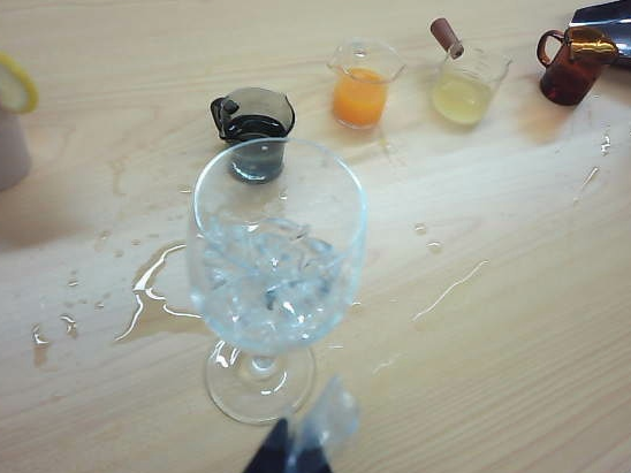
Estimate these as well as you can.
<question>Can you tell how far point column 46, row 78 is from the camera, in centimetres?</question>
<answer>Roughly 48.3 centimetres.</answer>
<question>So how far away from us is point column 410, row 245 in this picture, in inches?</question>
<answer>I'd say 17.2 inches.</answer>
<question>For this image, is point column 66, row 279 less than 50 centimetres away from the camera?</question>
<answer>Yes</answer>
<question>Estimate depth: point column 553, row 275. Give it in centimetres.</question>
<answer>That's 43.8 centimetres.</answer>
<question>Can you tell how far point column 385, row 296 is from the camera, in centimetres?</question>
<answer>40.8 centimetres.</answer>
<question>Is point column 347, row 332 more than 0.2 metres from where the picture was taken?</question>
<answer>Yes</answer>
